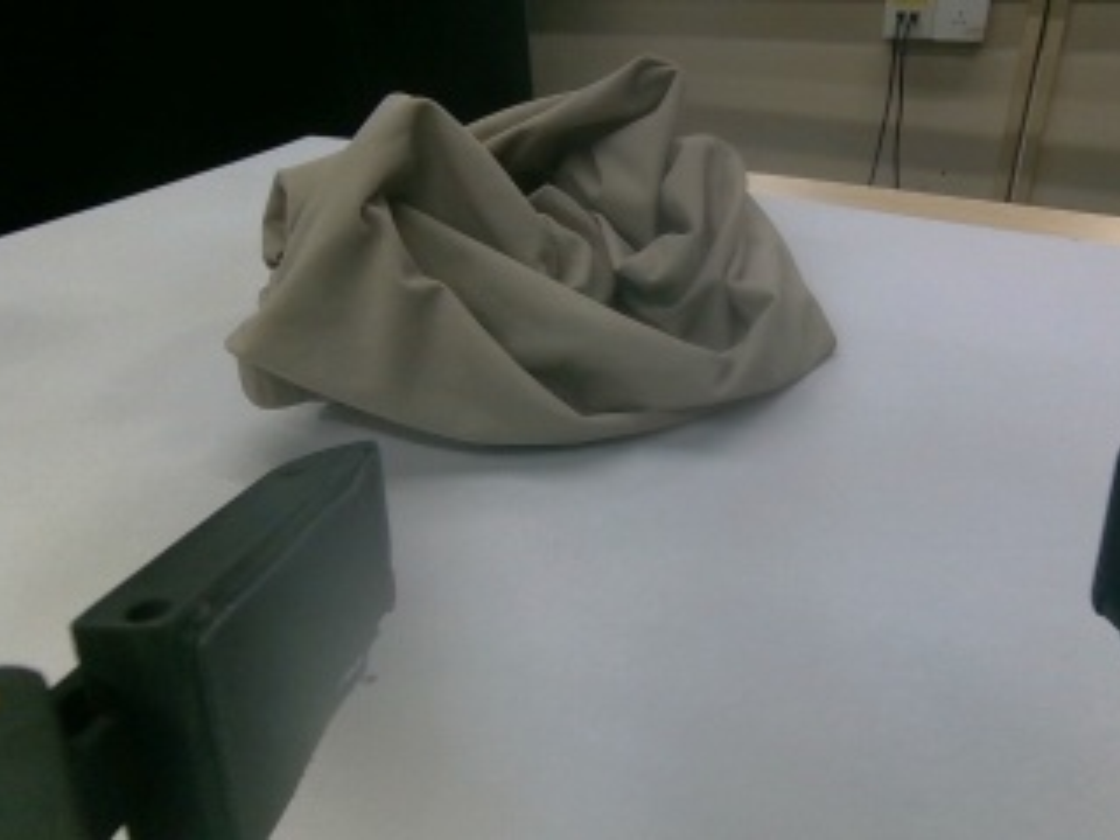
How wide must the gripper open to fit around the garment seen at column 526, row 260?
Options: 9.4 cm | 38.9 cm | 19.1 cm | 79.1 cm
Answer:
19.1 cm
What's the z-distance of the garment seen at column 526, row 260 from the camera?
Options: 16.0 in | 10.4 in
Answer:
10.4 in
